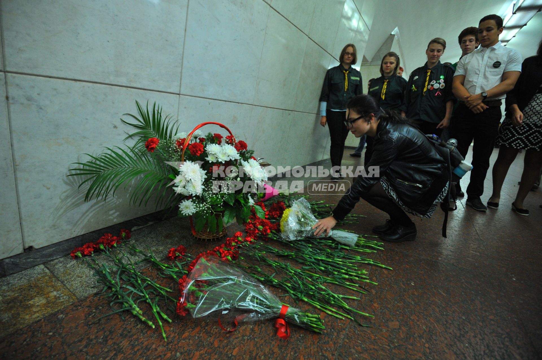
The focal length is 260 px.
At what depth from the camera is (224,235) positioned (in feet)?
5.88

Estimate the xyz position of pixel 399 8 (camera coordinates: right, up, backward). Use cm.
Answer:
(361, 480, -725)

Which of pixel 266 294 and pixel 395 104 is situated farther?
pixel 395 104

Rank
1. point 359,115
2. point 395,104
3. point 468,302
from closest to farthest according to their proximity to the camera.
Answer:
point 468,302, point 359,115, point 395,104

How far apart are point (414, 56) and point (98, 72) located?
1505cm

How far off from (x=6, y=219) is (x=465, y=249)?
2867 millimetres

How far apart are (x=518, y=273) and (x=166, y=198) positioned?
2505 mm

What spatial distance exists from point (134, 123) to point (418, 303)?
75.7 inches

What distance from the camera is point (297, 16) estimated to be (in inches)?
115

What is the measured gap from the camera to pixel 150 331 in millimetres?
1003

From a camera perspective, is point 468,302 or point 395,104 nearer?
point 468,302

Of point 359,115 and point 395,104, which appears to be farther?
point 395,104

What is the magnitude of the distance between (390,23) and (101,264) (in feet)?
29.9

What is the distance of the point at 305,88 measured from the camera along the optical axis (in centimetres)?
362

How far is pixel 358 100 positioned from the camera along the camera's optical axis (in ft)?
5.88

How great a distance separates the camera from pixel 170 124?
1.85m

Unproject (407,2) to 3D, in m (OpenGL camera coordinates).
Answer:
(3.80, 4.95, -7.22)

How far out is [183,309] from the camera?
1.02 m

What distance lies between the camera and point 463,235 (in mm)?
2262

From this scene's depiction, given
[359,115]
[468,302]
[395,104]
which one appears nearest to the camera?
[468,302]

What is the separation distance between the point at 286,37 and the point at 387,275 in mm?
2582

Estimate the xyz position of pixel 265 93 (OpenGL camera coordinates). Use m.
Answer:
(-0.06, 0.94, -2.80)

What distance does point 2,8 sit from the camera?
3.43 feet
